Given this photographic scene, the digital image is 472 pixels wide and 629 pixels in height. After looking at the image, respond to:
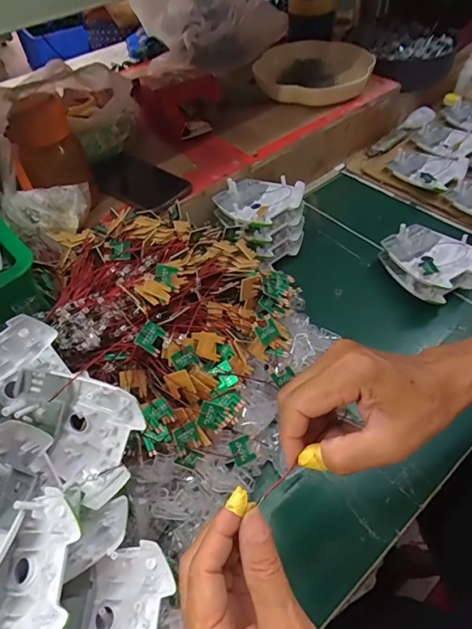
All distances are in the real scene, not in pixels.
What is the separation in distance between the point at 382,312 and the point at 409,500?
0.782ft

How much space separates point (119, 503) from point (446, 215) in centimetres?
59.7

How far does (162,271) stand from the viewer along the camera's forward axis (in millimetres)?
393

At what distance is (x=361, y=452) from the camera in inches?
9.30

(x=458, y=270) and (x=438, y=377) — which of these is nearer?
(x=438, y=377)

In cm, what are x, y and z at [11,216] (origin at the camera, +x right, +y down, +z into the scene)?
(-25.4, -11.1, 46.2)

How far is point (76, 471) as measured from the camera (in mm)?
341

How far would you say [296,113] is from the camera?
26.05 inches

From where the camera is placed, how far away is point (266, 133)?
637mm

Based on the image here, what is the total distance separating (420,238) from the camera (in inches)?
21.79

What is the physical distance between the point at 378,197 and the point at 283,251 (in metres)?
0.222

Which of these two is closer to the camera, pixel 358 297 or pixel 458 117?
pixel 358 297

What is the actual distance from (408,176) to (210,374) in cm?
49.9

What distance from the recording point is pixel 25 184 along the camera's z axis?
477 millimetres

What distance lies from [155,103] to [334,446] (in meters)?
0.581

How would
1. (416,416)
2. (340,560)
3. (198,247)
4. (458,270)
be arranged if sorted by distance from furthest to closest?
(458,270), (198,247), (340,560), (416,416)

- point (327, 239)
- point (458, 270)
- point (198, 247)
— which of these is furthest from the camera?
point (327, 239)

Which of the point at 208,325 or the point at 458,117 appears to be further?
the point at 458,117

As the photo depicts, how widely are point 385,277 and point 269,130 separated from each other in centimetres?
29.2

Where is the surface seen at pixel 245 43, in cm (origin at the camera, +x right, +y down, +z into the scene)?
(2.1, -57.5, 86.7)

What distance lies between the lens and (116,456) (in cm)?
33.5

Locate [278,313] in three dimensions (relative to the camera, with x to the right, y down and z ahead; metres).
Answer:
(0.047, -0.002, 0.452)

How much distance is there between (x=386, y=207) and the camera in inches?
25.77
